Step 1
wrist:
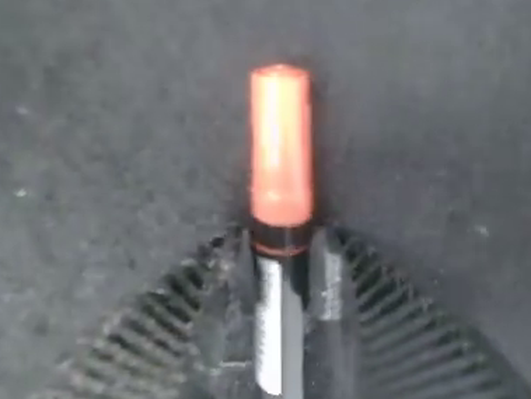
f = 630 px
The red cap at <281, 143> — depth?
10.2 cm.
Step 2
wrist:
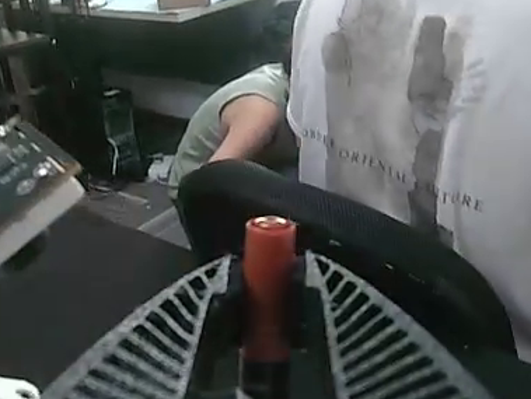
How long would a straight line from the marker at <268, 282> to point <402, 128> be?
45.6 cm.
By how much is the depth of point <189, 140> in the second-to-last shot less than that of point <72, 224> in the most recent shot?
65.0 cm.
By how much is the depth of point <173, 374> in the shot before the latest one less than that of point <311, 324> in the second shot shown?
3.3 cm.
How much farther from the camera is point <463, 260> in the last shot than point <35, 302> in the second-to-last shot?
41.7 cm.
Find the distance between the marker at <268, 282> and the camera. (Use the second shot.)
13.2 cm.
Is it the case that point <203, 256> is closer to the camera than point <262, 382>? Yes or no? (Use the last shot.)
No.
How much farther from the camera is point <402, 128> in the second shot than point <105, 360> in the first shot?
47.2 cm.
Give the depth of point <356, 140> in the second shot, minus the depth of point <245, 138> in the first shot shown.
49.8 cm.
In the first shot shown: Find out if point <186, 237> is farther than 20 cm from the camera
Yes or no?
No.
